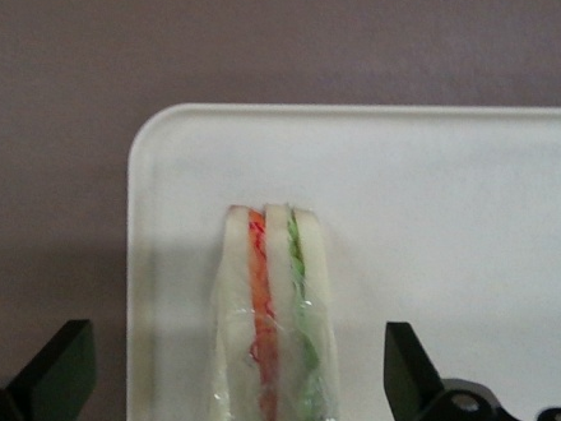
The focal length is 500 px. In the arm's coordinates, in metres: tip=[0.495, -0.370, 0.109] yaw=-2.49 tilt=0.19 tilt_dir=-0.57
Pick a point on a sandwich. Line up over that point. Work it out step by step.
Sandwich: pixel (270, 338)
Spot straight below the gripper: (263, 283)
Error right in the picture ≈ 0.004 m
Error up in the picture ≈ -0.022 m
Picture right, in the arm's axes = (cos(yaw), sin(yaw)) = (cos(-2.49), sin(-2.49)) = (-0.795, -0.606)
Picture up, in the arm's axes = (-sin(yaw), cos(yaw)) = (0.606, -0.795)
Move = error right × picture right + error up × picture up = 0.004 × (-0.795, -0.606) + (-0.022) × (0.606, -0.795) = (-0.017, 0.015) m
New position = tip + move = (0.495, -0.370) + (-0.017, 0.015) = (0.478, -0.355) m
Distance to move = √((-0.017)² + 0.015²) = 0.023 m
Already lined up (within 0.02 m)? 0.023 ≥ 0.02, so no
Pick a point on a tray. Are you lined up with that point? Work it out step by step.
Tray: pixel (506, 240)
Spot straight below the gripper: (263, 283)
Error right in the picture ≈ 0.126 m
Error up in the picture ≈ 0.016 m
Picture right, in the arm's axes = (cos(yaw), sin(yaw)) = (cos(-2.49), sin(-2.49)) = (-0.795, -0.606)
Picture up, in the arm's axes = (-sin(yaw), cos(yaw)) = (0.606, -0.795)
Move = error right × picture right + error up × picture up = 0.126 × (-0.795, -0.606) + 0.016 × (0.606, -0.795) = (-0.090, -0.089) m
New position = tip + move = (0.495, -0.370) + (-0.090, -0.089) = (0.405, -0.459) m
Distance to move = √((-0.090)² + (-0.089)²) = 0.127 m
Lined up (within 0.02 m)? 0.127 ≥ 0.02, so no
